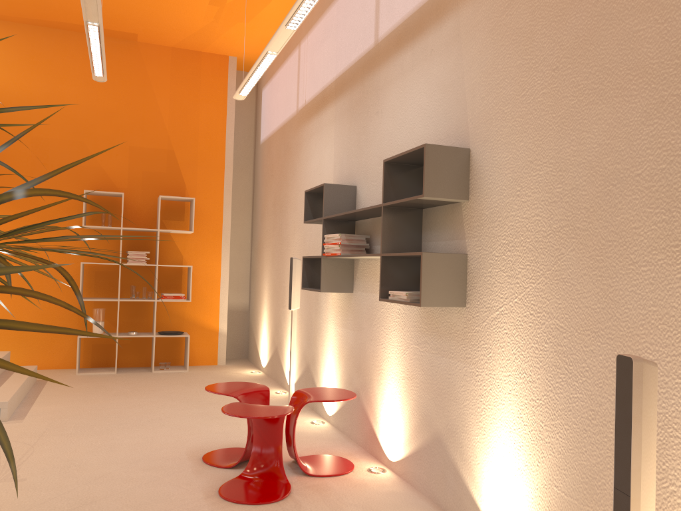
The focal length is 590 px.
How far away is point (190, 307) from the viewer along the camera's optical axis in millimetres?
7171

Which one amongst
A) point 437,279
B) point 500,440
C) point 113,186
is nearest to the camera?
point 500,440

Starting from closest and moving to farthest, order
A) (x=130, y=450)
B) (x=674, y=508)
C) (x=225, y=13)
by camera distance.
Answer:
(x=674, y=508) < (x=130, y=450) < (x=225, y=13)

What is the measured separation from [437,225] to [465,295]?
472 millimetres

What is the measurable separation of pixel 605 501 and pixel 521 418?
494 millimetres

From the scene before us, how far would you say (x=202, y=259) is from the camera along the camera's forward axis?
7227 mm

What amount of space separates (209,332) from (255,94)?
3.24 m

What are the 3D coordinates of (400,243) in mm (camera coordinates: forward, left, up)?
(3322, -335, 69)

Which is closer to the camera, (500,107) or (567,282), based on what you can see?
(567,282)

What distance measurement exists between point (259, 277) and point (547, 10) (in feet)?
17.5

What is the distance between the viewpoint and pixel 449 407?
119 inches

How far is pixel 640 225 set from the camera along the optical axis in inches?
76.9

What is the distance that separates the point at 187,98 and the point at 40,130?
169 cm

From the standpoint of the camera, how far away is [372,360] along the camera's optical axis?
3.96 m

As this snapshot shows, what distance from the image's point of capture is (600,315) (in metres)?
2.10

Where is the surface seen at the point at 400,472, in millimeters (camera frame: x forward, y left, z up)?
(3511, -358, -1292)

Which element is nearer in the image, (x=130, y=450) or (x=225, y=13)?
(x=130, y=450)

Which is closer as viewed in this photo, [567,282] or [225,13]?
[567,282]

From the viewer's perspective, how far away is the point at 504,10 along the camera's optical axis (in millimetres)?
2713

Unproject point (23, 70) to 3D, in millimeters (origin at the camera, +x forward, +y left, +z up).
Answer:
(6570, 3530, 2063)

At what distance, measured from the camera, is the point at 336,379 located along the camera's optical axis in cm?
460

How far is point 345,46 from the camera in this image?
185 inches

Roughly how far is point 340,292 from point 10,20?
5117 millimetres
